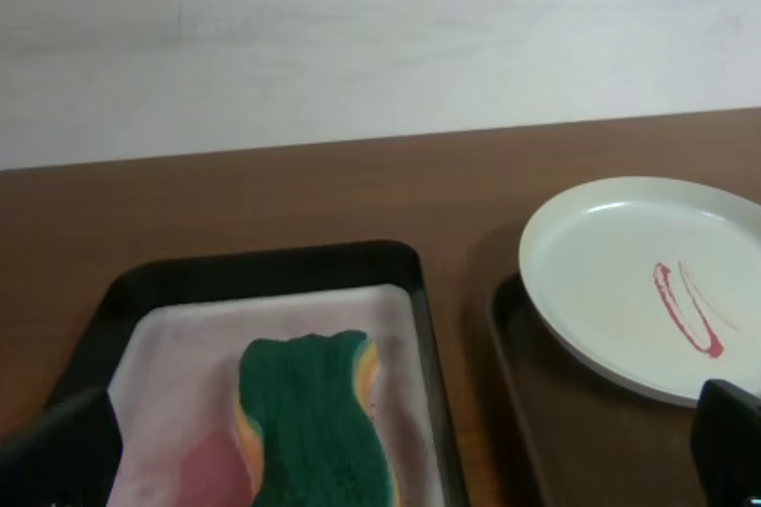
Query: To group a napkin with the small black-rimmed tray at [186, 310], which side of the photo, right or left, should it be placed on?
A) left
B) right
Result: A)
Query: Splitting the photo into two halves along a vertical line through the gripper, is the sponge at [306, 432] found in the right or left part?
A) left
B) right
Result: A)
